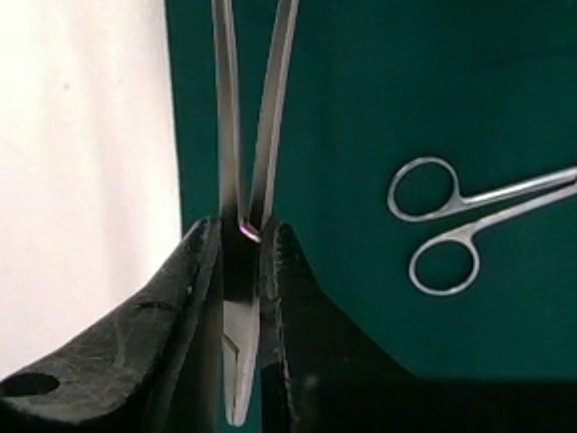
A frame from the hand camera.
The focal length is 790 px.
So how far away from us is the spot at pixel x=534, y=188 in this picture (metres)? Round it. 0.34 m.
Answer this for the image: the spot at pixel x=416, y=296 closer to the camera than the spot at pixel x=74, y=32? No.
The spot at pixel x=416, y=296 to the spot at pixel x=22, y=314, how far (metres)? Round it. 0.17 m.
